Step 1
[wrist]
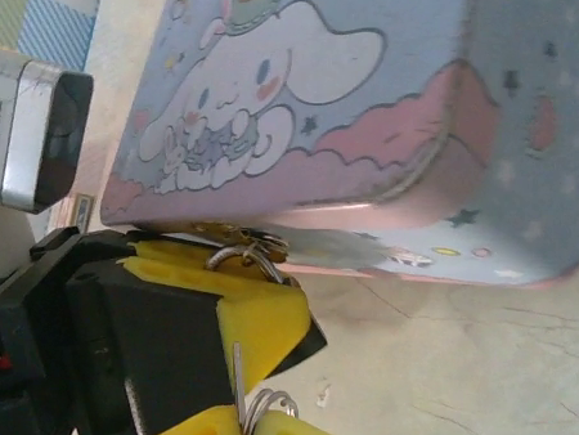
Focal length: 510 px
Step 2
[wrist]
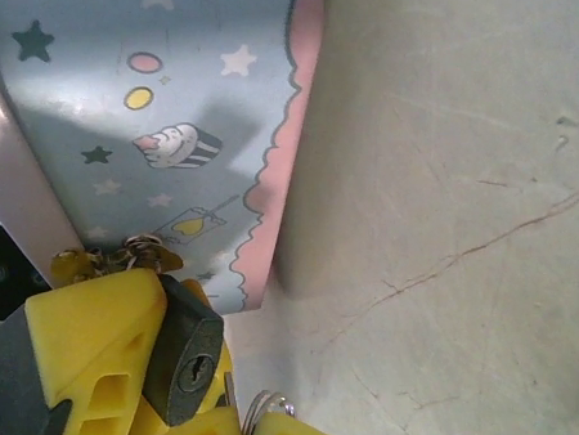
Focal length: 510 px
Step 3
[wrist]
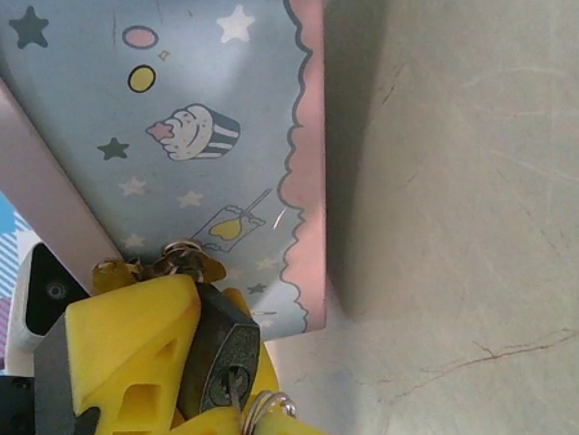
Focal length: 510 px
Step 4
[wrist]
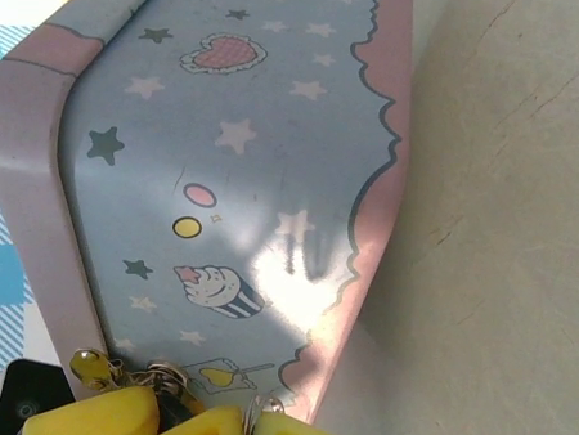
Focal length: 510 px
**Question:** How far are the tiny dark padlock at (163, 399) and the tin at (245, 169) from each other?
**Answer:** 7.2 cm

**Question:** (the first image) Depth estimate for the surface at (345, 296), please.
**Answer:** 22.0 cm

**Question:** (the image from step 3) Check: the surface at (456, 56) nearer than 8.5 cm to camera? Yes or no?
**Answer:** no

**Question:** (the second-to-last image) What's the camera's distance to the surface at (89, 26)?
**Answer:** 9.0 cm

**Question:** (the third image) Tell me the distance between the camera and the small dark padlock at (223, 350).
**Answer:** 11.5 cm

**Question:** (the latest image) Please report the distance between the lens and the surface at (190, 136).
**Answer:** 8.5 cm

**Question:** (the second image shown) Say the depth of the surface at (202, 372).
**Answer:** 13.0 cm

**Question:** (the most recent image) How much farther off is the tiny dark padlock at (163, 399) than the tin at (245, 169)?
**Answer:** 4.0 cm

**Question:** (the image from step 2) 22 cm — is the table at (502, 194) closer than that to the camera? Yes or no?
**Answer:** yes

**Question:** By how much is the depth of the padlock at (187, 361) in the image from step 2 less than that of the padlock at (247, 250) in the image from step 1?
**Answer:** 4.5 cm

